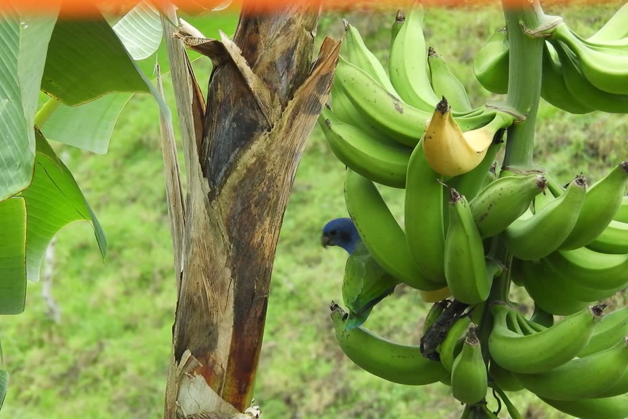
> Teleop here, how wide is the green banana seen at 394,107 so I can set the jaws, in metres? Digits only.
0.05
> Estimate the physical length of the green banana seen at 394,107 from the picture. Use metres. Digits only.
0.19
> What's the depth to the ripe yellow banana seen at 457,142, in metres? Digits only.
1.25
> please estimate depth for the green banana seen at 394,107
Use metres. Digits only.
1.37
